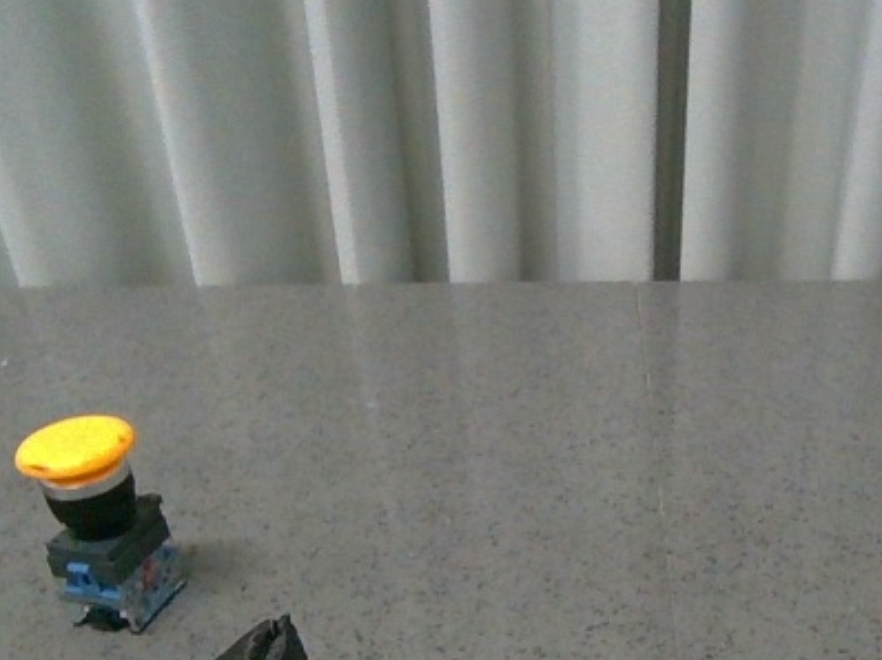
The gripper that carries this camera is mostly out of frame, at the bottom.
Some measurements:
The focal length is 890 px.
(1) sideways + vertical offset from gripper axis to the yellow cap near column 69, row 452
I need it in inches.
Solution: left by 7.2 in, down by 3.5 in
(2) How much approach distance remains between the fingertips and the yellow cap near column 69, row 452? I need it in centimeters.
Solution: 19.0 cm
